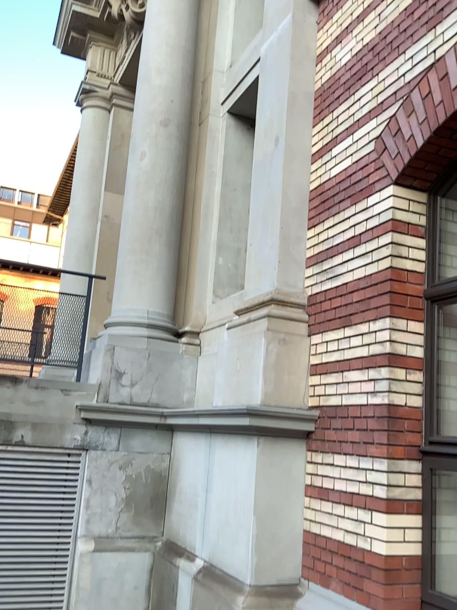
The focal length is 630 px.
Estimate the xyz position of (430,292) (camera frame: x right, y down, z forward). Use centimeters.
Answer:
(114, -7, 358)

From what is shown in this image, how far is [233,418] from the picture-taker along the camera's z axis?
13.9 ft

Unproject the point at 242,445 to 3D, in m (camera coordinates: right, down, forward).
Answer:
(0.09, 0.93, 4.17)

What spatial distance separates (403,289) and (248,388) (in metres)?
1.25

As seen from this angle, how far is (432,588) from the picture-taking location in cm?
340

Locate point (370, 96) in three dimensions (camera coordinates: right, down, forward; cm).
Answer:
(90, -132, 400)

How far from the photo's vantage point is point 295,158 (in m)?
4.55

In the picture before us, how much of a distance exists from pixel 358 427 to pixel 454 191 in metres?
1.54

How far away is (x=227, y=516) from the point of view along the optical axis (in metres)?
4.24

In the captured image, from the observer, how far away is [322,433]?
12.9ft

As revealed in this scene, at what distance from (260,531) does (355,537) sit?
2.29 feet

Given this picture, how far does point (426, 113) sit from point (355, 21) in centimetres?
128

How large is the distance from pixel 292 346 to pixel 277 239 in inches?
31.5

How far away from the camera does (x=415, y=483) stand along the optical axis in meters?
3.24

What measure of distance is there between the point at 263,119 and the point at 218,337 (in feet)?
5.78

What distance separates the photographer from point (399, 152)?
3630 millimetres

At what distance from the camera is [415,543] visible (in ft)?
10.5

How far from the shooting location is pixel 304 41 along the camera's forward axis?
4726mm
